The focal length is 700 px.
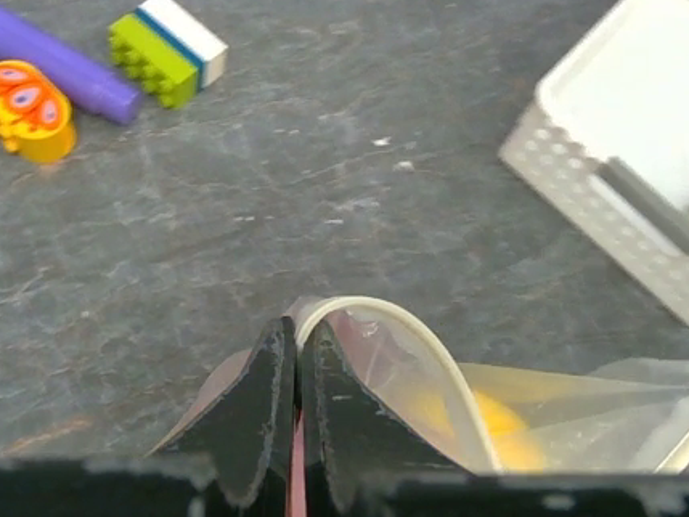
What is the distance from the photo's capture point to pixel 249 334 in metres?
0.428

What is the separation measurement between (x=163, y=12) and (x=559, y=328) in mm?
344

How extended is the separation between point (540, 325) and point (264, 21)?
0.298m

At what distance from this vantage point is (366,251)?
1.530 ft

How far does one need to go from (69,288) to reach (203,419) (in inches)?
13.90

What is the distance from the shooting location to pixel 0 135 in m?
0.418

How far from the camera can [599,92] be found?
0.561m

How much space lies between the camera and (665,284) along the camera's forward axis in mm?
487

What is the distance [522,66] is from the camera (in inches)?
21.93

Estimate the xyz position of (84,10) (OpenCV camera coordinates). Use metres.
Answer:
(-0.188, -0.179, 0.489)

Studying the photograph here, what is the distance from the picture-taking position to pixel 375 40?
535mm

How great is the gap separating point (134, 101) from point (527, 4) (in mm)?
339

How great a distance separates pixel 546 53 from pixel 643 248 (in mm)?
187

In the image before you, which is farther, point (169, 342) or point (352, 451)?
point (169, 342)

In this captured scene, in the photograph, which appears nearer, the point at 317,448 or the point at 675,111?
the point at 317,448

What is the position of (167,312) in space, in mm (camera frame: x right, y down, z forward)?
(-109, 33, 421)

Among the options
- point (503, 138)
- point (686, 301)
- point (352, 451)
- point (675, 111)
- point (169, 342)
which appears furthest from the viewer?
point (675, 111)

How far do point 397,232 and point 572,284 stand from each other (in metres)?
0.129

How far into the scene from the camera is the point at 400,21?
54.8 centimetres

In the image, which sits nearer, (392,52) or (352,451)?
(352,451)

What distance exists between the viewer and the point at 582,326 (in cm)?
48.1

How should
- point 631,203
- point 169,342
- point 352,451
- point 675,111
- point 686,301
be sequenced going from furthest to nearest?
1. point 675,111
2. point 686,301
3. point 631,203
4. point 169,342
5. point 352,451

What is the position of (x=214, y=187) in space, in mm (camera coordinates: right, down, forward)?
(-87, -48, 459)
